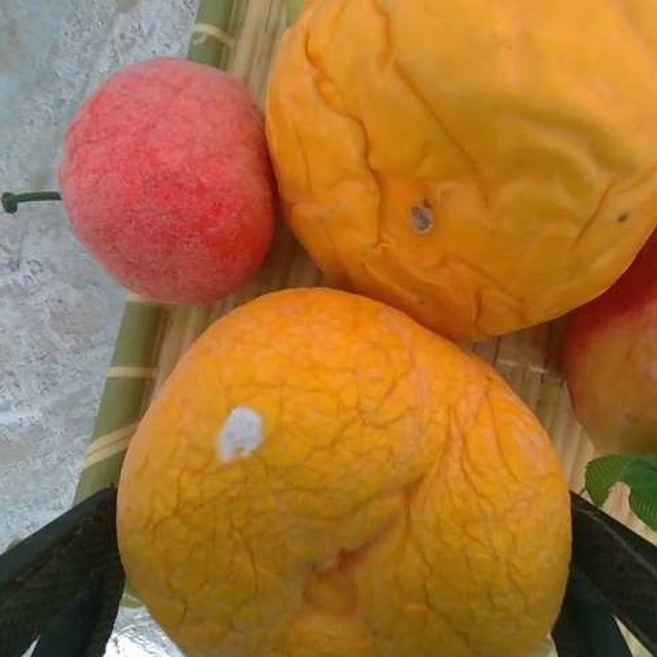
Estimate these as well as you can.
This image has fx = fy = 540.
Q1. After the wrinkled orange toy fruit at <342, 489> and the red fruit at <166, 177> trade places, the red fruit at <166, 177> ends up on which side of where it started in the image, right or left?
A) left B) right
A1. B

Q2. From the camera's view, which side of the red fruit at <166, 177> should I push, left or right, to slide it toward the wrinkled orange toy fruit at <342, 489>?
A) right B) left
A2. B

